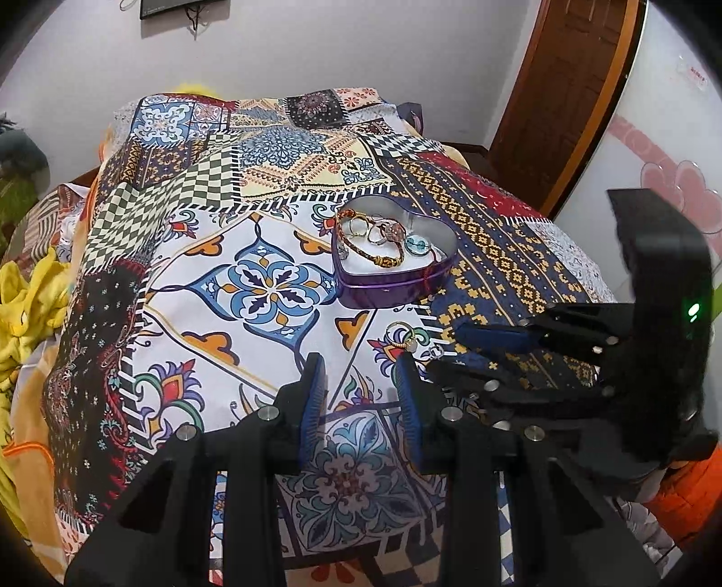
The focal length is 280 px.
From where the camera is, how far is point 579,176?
2.726ft

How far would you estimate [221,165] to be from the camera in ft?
0.907

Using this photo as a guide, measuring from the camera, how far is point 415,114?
1225mm

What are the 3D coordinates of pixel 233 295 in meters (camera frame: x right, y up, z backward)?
(-0.084, -0.001, -0.171)

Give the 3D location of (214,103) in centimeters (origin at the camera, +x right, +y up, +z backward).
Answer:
(-36.9, 47.6, -50.7)

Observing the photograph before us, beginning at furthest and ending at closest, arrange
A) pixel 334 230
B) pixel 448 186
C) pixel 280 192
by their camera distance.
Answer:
pixel 448 186 → pixel 280 192 → pixel 334 230

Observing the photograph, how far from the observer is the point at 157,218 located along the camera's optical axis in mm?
219

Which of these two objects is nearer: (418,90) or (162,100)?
(162,100)

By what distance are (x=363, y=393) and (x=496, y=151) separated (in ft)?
7.460

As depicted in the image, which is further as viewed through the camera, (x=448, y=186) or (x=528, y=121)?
(x=528, y=121)

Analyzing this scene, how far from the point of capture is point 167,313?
138 mm

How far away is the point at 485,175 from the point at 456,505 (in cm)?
210.5

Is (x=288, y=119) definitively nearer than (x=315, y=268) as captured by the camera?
No

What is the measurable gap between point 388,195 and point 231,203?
0.163 meters

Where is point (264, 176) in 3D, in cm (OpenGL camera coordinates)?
(-10.6, 12.8, -27.3)

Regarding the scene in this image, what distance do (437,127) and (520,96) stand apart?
0.713 metres

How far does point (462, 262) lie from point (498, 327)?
0.280ft

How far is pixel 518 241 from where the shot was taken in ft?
0.846

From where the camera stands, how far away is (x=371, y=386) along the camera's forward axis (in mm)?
147

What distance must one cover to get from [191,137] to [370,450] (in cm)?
57.2

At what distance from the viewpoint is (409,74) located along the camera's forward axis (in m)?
1.233

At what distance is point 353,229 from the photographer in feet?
0.708

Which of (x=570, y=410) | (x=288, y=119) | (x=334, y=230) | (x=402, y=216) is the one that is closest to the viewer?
(x=570, y=410)
